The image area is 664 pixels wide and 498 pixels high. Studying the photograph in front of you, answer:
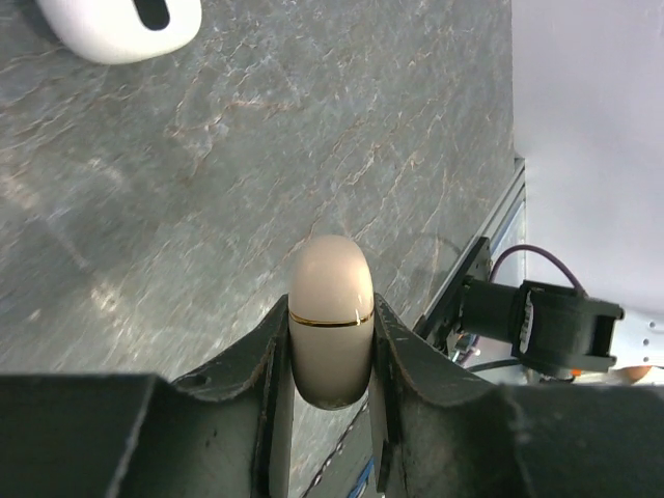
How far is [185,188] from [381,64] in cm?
18.0

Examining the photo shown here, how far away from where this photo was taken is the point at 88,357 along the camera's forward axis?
0.156 meters

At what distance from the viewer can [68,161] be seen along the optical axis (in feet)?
0.463

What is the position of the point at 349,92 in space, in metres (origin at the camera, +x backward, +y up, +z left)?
(-0.263, 0.103, -0.007)

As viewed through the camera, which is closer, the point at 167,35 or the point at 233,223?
the point at 167,35

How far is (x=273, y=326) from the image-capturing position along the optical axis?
111mm

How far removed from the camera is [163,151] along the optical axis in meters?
0.168

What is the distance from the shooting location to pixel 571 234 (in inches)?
26.40

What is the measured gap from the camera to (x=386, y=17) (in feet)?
0.936

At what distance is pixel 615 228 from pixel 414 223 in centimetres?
44.7

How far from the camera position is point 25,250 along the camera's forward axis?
0.135 metres

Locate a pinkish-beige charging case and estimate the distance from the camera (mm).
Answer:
[330,283], 102 mm

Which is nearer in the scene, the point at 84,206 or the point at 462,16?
the point at 84,206

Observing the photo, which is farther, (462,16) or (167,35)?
(462,16)

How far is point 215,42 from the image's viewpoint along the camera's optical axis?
18.0 centimetres

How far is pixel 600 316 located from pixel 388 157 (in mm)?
251

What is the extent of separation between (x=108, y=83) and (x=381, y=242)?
0.219 metres

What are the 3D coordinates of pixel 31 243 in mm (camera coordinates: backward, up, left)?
(-136, 3, 103)
